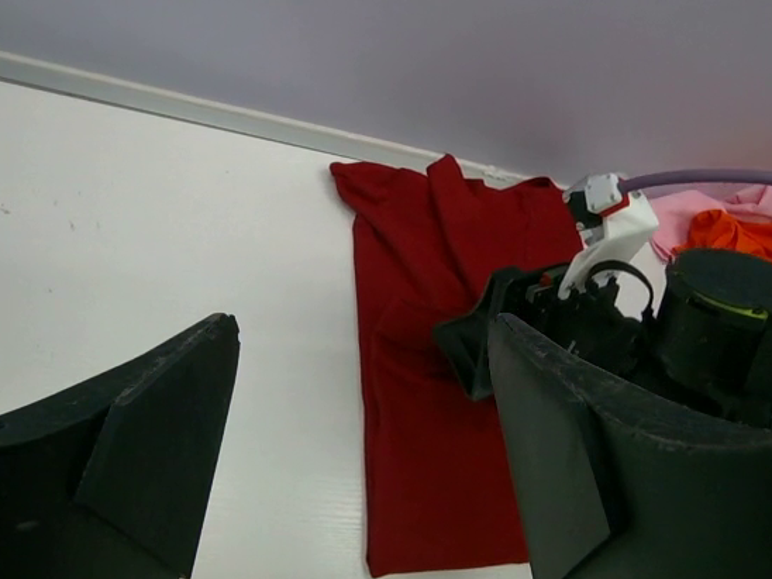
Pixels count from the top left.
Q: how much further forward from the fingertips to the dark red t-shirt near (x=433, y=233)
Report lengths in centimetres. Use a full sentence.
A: Depth-wise, along the approach, the dark red t-shirt near (x=433, y=233) lies in front of the fingers by 29.3 cm.
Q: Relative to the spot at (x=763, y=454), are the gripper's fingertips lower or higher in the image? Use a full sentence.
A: The gripper's fingertips are higher in the image.
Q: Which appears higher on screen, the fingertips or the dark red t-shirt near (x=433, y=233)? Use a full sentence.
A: The dark red t-shirt near (x=433, y=233) is higher in the photo.
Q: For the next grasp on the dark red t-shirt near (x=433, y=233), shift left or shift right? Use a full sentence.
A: Relative to my fingers, the dark red t-shirt near (x=433, y=233) is on my right.
